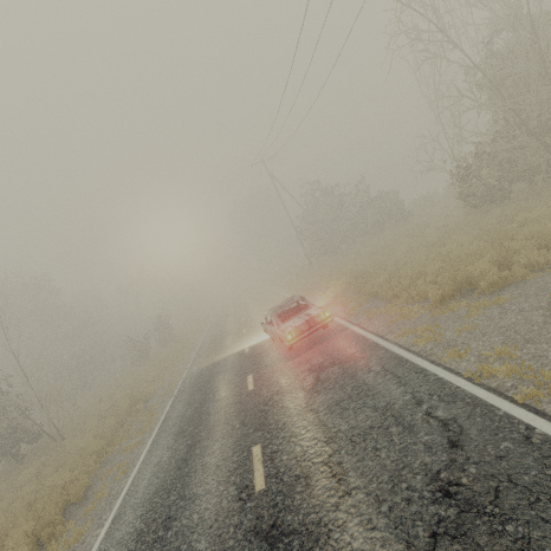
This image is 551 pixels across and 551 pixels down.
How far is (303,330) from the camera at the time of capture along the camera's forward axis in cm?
1168

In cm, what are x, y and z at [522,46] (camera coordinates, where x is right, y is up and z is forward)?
(941, 870, 1498)

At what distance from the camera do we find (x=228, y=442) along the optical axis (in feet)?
26.7

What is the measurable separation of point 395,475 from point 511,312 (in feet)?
16.1

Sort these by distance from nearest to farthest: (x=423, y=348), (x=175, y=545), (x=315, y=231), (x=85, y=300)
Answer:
1. (x=175, y=545)
2. (x=423, y=348)
3. (x=315, y=231)
4. (x=85, y=300)

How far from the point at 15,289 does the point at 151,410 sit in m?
27.8

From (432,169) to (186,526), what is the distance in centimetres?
2099

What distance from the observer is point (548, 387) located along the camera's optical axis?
17.2 ft

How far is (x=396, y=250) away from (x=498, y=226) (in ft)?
25.5

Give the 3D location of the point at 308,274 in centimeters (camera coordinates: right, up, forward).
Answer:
(265, -4, 3105)

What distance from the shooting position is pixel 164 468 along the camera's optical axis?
8.73 metres

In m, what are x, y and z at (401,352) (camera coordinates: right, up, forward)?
(2.77, -1.73, 8.33)

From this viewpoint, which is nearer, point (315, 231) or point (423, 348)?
point (423, 348)

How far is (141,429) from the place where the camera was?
45.2 feet

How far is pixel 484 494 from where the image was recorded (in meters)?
3.89

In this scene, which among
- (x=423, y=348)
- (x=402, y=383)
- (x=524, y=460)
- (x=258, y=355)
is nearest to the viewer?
(x=524, y=460)

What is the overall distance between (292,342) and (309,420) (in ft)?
14.2

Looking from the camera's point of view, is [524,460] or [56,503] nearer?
[524,460]

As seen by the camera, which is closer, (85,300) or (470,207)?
(470,207)

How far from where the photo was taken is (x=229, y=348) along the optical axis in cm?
1875

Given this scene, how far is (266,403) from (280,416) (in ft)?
3.86

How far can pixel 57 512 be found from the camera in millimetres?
9439
